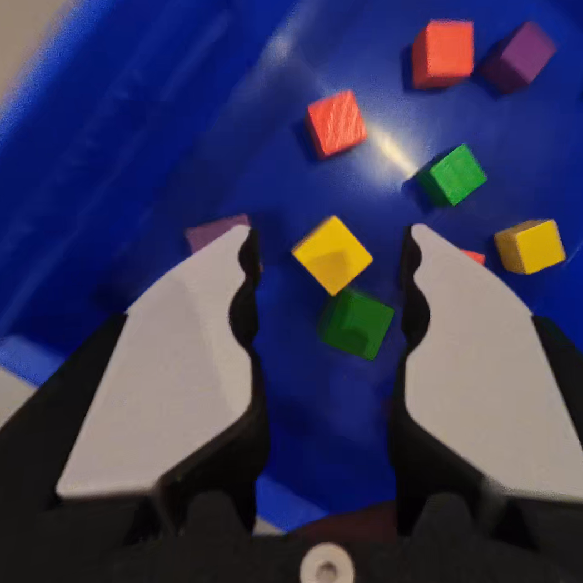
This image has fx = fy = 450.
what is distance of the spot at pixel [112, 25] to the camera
About 10.7 centimeters.
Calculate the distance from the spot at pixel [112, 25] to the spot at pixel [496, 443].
About 12.0 centimeters.
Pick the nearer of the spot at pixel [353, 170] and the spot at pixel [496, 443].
The spot at pixel [496, 443].
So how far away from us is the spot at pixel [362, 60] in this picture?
About 19.9 centimeters.
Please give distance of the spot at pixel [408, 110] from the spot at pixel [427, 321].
About 14.9 centimeters.
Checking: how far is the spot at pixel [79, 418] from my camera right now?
About 7.6 centimeters.
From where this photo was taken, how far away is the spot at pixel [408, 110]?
About 20.4 centimeters.
